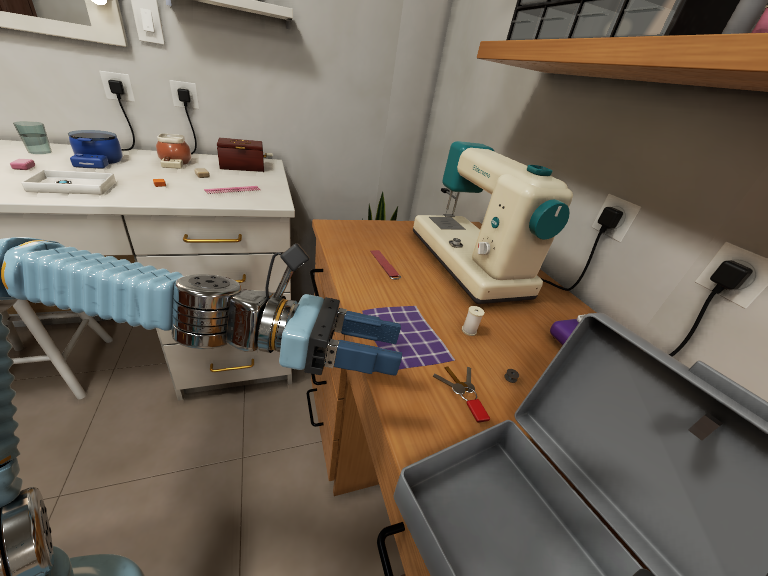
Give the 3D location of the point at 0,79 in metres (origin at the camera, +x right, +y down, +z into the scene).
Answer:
(-1.201, -0.653, 1.033)

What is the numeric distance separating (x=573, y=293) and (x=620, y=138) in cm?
36.3

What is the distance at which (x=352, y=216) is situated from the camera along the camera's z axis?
1659 millimetres

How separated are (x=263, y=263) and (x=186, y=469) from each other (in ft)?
2.38

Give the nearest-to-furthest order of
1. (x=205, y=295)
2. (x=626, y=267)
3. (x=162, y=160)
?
(x=205, y=295) → (x=626, y=267) → (x=162, y=160)

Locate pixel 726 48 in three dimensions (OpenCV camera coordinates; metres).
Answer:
(0.398, -0.278, 0.383)

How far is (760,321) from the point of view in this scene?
0.53 m

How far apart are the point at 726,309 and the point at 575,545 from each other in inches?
19.51

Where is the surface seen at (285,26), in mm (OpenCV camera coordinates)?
(-349, -928, 1170)

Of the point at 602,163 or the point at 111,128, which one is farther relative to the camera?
the point at 111,128

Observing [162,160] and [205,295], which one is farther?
[162,160]

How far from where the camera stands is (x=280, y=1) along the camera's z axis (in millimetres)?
1129

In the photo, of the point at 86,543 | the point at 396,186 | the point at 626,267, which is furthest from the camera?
the point at 396,186

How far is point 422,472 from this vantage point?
37.5 centimetres

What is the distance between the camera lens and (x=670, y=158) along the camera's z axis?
62.9 centimetres

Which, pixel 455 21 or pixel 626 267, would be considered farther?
pixel 455 21

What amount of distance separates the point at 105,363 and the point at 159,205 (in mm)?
933

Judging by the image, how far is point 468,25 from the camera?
119.3cm

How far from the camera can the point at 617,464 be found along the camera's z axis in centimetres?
34.4

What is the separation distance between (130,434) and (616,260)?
1571mm

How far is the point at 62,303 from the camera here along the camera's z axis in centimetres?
37.2

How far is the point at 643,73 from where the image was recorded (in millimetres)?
543

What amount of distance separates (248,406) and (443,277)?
0.98 meters
